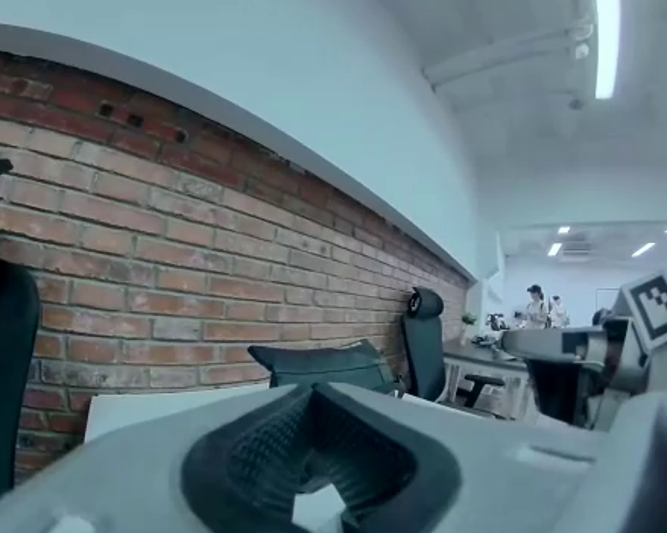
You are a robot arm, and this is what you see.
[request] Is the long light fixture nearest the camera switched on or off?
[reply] Switched on
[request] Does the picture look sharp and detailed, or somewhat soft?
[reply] Somewhat soft
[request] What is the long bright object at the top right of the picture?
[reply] It is a ceiling light.
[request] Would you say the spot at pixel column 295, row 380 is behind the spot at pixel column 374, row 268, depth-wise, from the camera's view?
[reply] no
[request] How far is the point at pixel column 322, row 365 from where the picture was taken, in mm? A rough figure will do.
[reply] 355
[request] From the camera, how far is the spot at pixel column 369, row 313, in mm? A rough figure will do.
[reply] 1029
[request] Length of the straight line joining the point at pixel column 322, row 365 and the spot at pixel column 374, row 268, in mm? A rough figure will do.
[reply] 744
